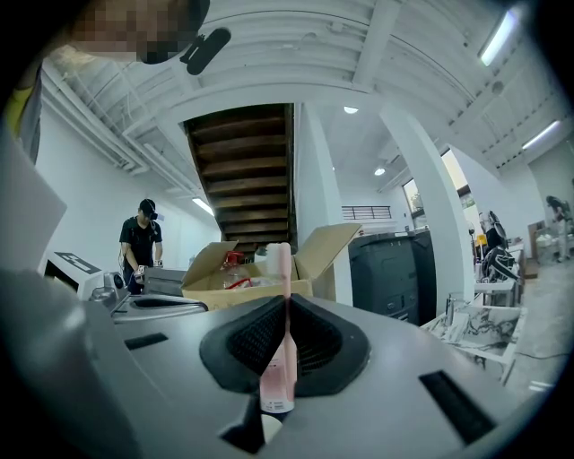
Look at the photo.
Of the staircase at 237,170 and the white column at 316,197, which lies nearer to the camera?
I'd say the white column.
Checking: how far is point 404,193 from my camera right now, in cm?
Its depth is about 529.3 cm.
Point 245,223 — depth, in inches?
About 91.5 in.
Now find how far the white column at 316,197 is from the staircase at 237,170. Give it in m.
It's about 1.199 m.
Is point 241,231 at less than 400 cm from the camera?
Yes
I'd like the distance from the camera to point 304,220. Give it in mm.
Around 1614 mm.
